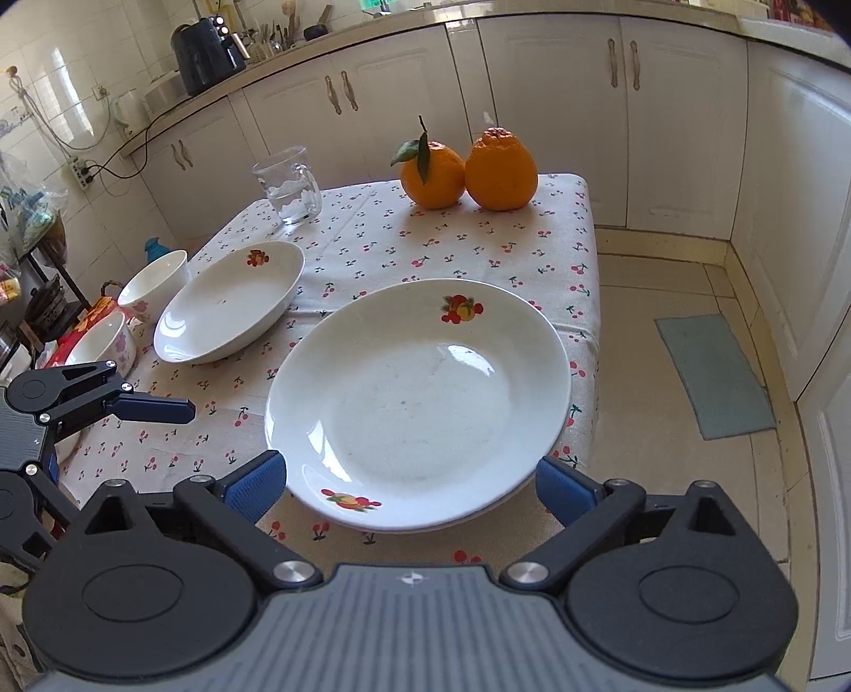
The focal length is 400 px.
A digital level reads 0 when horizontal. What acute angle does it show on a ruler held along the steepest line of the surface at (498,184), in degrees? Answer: 89°.
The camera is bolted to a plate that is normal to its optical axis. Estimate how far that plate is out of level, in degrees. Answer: 47°.
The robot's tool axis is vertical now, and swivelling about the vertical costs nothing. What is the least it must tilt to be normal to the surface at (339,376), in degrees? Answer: 44°.
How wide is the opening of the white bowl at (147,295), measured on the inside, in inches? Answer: 4.0 inches.
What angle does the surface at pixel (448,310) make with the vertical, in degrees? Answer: 46°.
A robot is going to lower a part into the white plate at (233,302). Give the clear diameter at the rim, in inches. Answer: 6.7 inches.
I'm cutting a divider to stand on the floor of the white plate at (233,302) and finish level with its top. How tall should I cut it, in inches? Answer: 1.2 inches.
